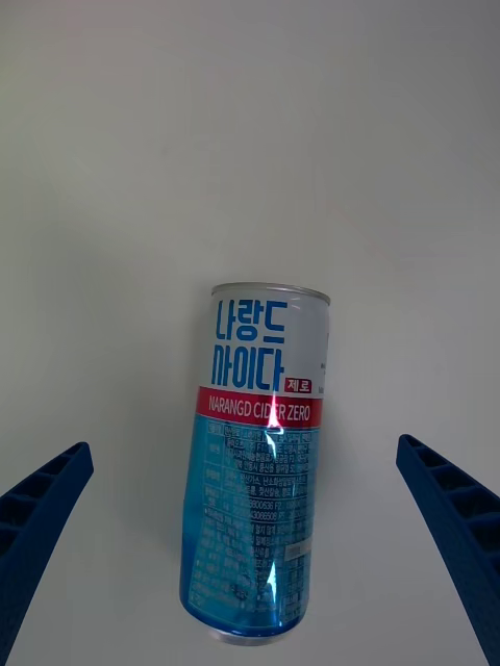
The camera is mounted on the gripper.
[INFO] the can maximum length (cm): 12.9
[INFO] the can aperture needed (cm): 5.2
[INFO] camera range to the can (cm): 14.9
